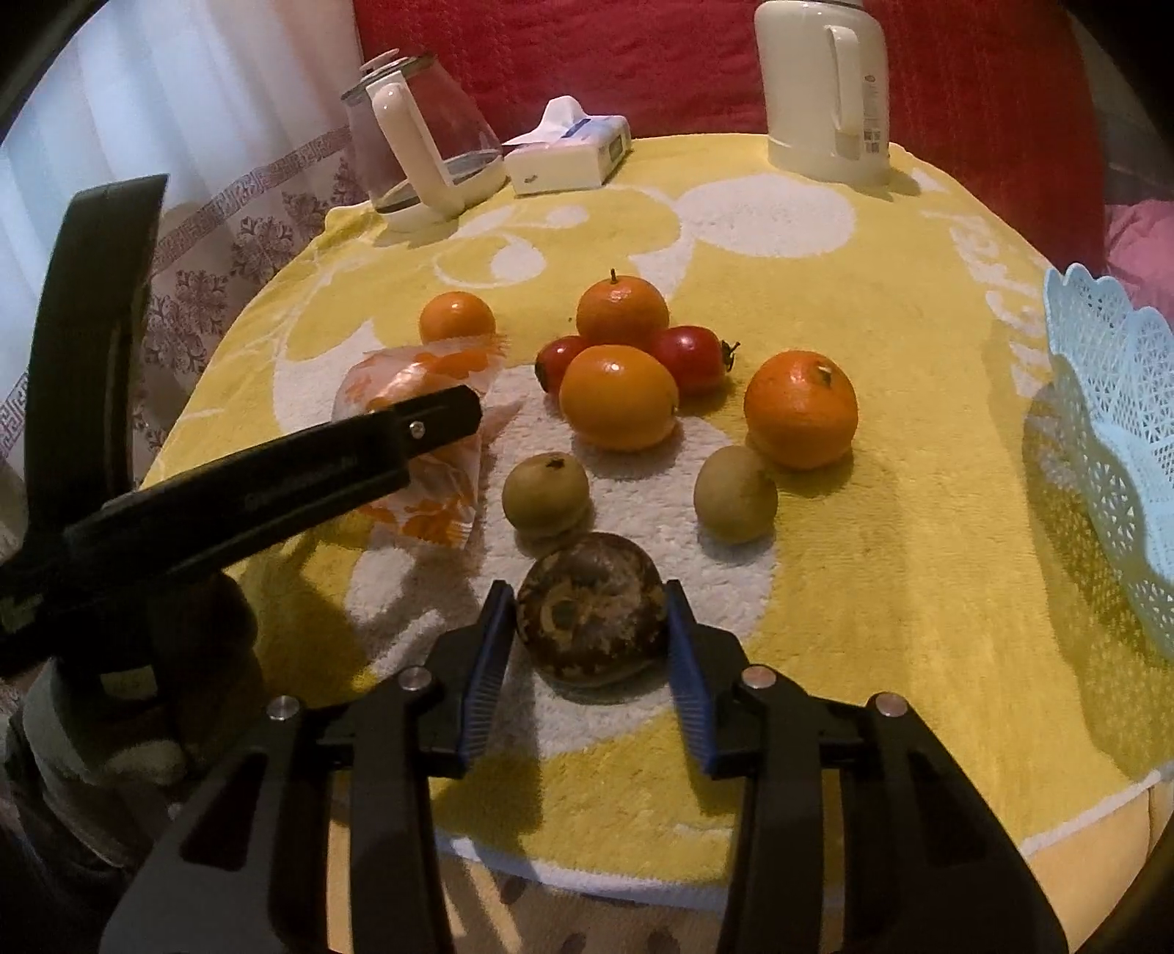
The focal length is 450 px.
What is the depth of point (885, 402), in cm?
15.2
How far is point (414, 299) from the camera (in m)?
0.293
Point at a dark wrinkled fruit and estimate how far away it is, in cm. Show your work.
Location: (593, 597)
Opposite edges: (526, 646), (660, 579)
Span in the image = √((660 - 526)² + (646 - 579)²) = 150 px
Real span ≈ 3.8 cm
Depth = focal length · real span / span in the image = 450 · 3.8 / 150 = 11.4 cm
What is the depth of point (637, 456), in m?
0.166
